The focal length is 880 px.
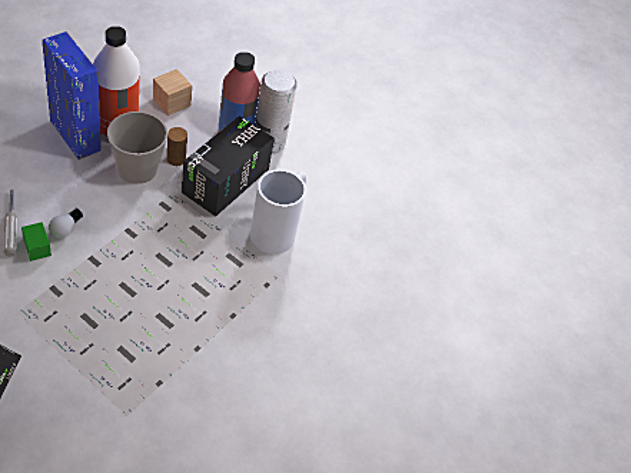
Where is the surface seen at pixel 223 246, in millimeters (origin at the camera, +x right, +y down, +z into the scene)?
(-131, 15, 1254)

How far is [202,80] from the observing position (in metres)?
1.46

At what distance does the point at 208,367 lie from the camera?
1133mm

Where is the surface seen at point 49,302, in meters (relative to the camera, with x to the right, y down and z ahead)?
(-0.356, 0.089, 1.151)

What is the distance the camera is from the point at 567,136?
1.50 m

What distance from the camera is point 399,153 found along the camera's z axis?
1422mm

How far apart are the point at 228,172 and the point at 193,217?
0.09 meters

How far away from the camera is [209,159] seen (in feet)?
4.12

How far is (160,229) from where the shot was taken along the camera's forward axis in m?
1.25

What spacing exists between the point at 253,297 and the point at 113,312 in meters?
0.19

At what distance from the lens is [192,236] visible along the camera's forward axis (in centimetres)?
125.6

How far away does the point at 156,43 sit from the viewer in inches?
58.91
